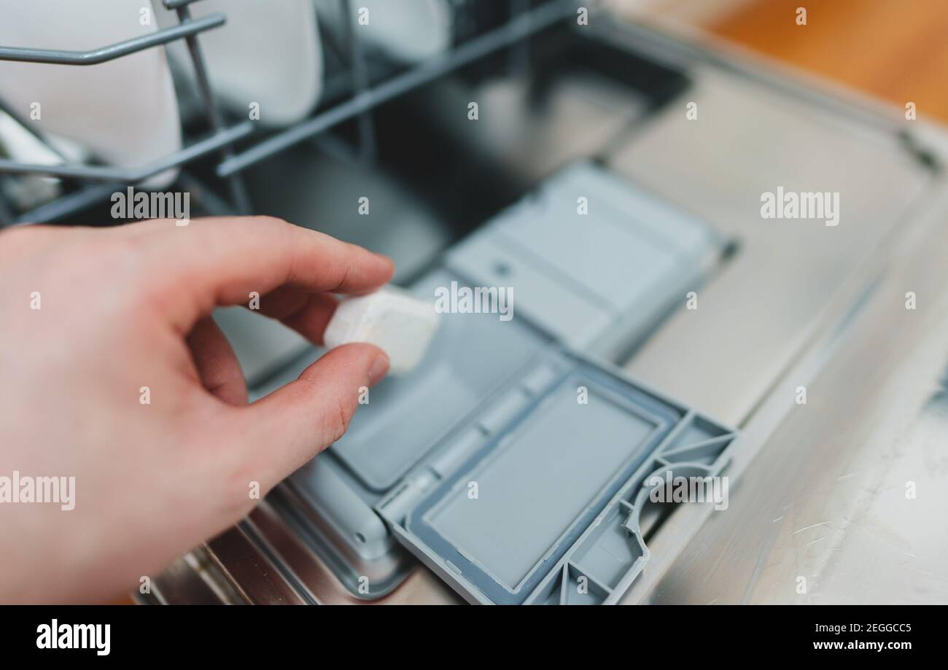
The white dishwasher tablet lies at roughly 22.9 cm from the camera.
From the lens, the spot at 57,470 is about 16.5 cm away.
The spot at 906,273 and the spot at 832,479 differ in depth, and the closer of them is the spot at 832,479.
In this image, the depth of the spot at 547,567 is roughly 20.8 cm.
